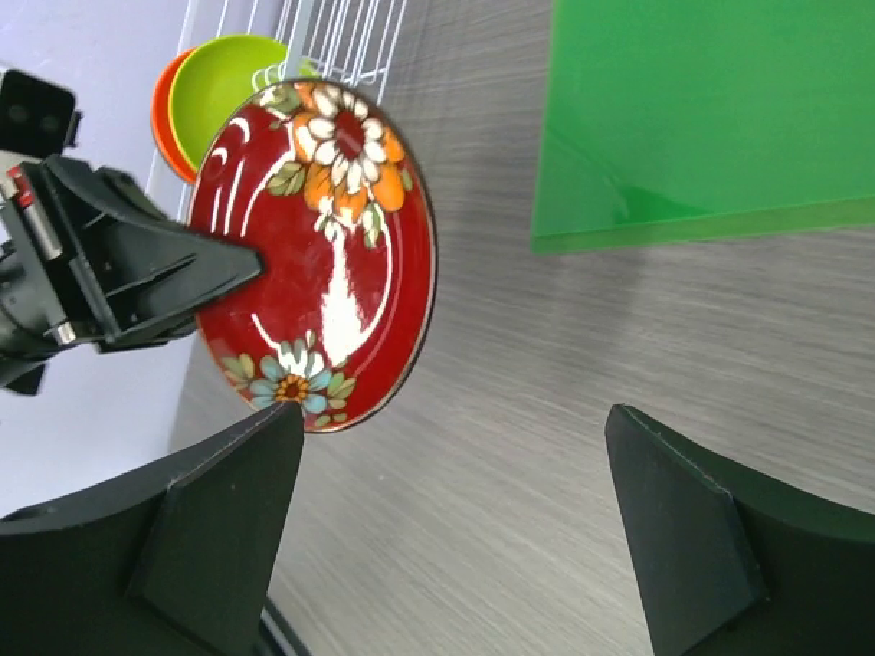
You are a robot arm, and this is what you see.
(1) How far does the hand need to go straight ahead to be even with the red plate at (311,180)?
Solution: The red plate at (311,180): 14.1 centimetres.
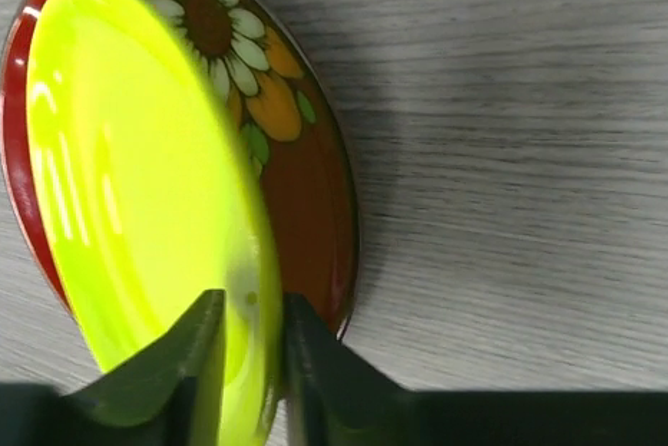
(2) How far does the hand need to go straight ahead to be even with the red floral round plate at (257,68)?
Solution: The red floral round plate at (257,68): 3.0 centimetres.
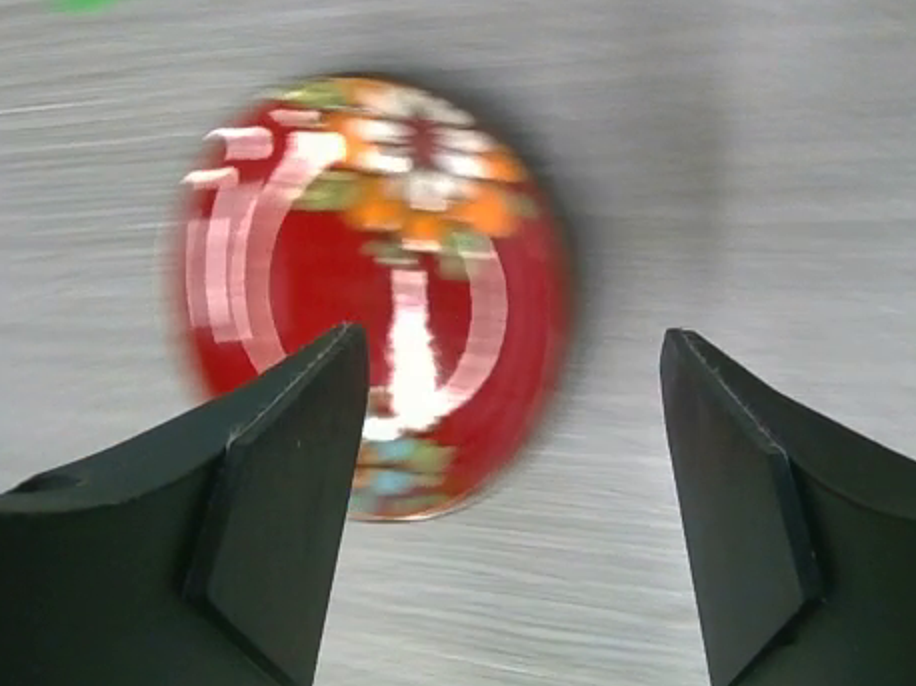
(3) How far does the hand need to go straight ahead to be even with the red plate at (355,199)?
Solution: The red plate at (355,199): 10.9 centimetres.
